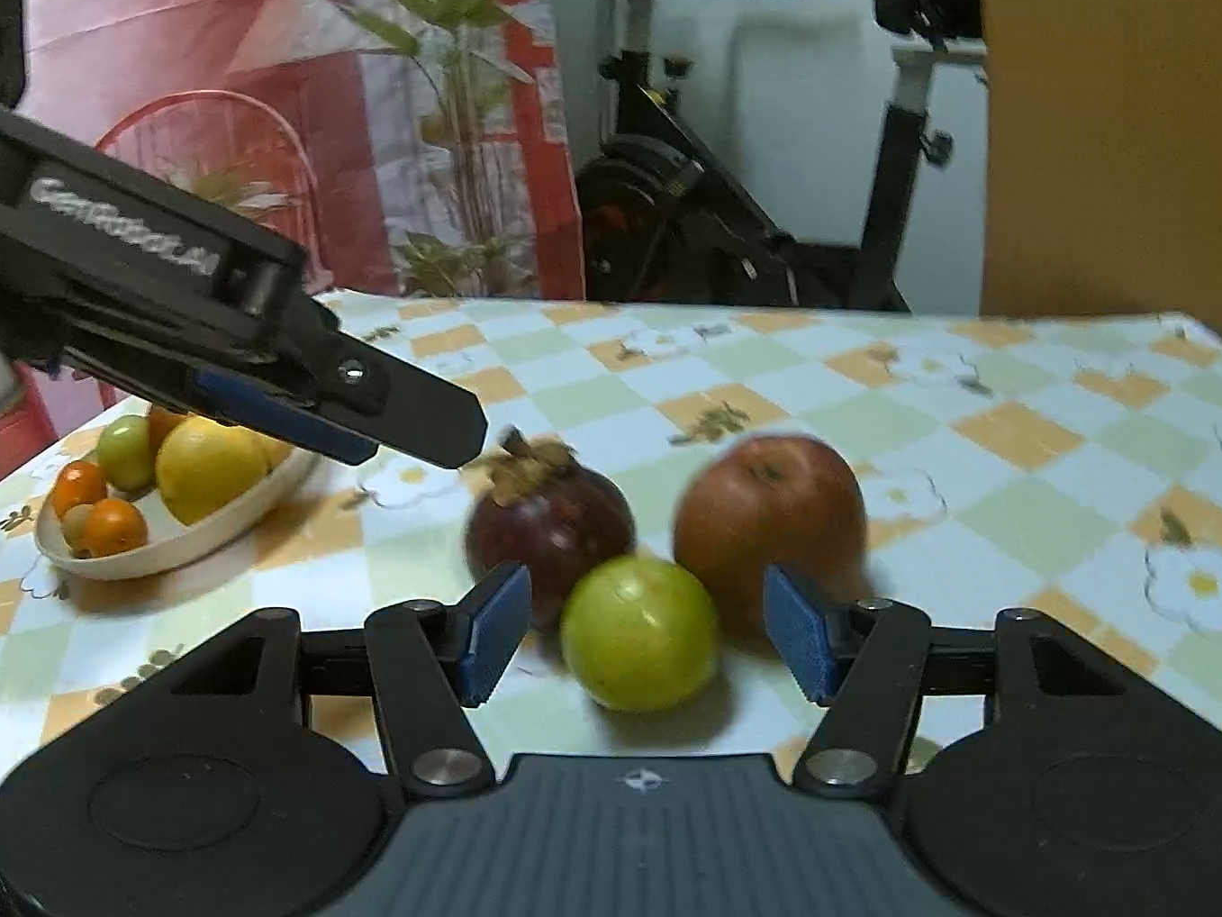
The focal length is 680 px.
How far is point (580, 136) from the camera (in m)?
1.499
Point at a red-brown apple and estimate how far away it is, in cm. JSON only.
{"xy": [770, 518], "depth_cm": 18.9}
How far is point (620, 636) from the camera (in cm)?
17.0
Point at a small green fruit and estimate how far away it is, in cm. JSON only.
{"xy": [639, 635], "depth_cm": 16.9}
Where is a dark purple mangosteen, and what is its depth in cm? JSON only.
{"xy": [549, 527], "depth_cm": 20.0}
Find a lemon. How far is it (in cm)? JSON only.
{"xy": [207, 468], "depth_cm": 25.7}
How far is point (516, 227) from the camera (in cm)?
118.6
